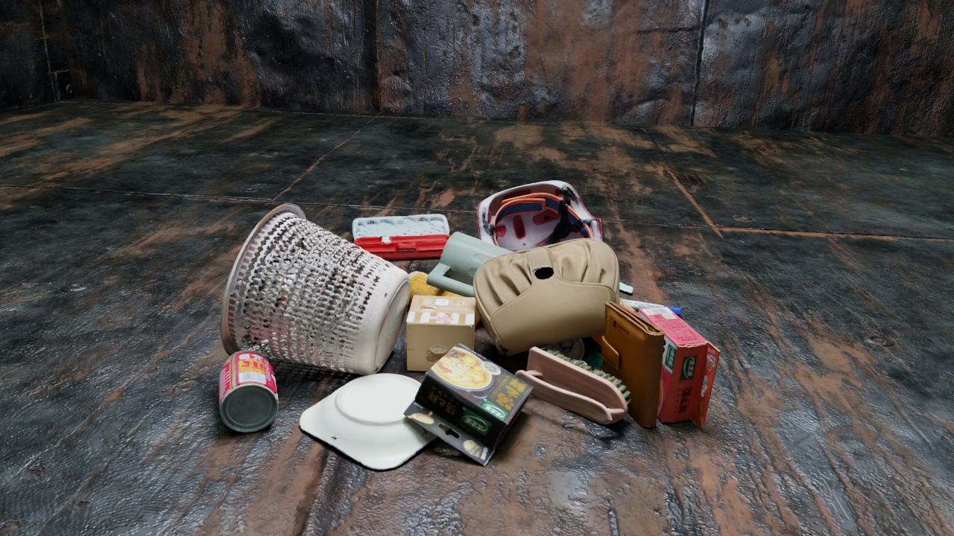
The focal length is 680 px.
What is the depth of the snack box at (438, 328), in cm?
97.5
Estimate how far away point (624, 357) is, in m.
0.847
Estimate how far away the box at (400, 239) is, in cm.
140.2
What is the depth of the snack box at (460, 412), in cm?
81.7
